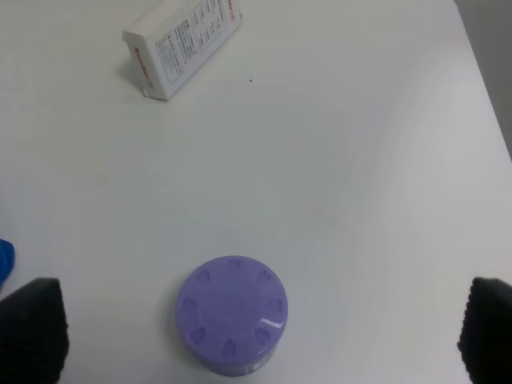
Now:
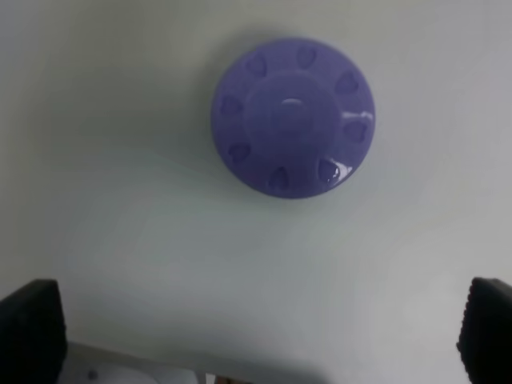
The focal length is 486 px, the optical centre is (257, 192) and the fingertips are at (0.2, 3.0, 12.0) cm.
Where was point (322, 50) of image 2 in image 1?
[243, 260]
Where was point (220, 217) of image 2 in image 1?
out of view
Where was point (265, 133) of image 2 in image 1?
[214, 316]
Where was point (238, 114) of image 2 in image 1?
[193, 308]
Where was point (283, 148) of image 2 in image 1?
[228, 324]
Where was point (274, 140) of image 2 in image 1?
[221, 320]
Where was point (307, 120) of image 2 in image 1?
[241, 302]
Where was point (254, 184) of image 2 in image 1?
[211, 357]
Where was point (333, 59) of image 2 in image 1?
[252, 264]
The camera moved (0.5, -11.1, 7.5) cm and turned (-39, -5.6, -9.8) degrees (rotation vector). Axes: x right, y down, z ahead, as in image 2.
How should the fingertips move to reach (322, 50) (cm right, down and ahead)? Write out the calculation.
In image 1: (243, 260)
Lens distortion: small
With the camera's turn undone = (243, 260) rotated by (39, 5.6, 9.8) degrees = (313, -98)
Disparity in y = -98 - 50 = -148 px
Pixels from centre = -98 - 192 = -290 px
Depth = (focal length × move down - pixels from centre × move ahead) / disparity = (486 × (-11.1) - (-290) × 7.5) / (-148) = (-5394.6 - (-2175)) / (-148) = -3219.6 / (-148) = 21.8 cm
Right of the camera = (x - centre x) × depth / focal length = (322 - 257) × 21.8 / 486 = 2.9 cm
Down from the camera = (y - centre y) × depth / focal length = (50 - 192) × 21.8 / 486 = -6.4 cm
Offset = (right, down, depth) - fingertips = (2.9, -6.4, 21.8) - (0.2, 3.0, 12.0) = (2.7, -9.4, 9.8) cm
Between the fingers? no
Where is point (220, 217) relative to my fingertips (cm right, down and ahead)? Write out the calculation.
In image 1: out of view, so can't triangulate
Depth ≈ 23.4 cm
Right of the camera = (x - centre x) × depth / focal length = (220 - 257) × 23.4 / 486 = -1.8 cm
Down from the camera = (y - centre y) × depth / focal length = (217 - 192) × 23.4 / 486 = 1.2 cm
Offset = (right, down, depth) - fingertips = (-1.8, 1.2, 23.4) - (0.2, 3.0, 12.0) = (-2.0, -1.8, 11.4) cm
Between the fingers? no
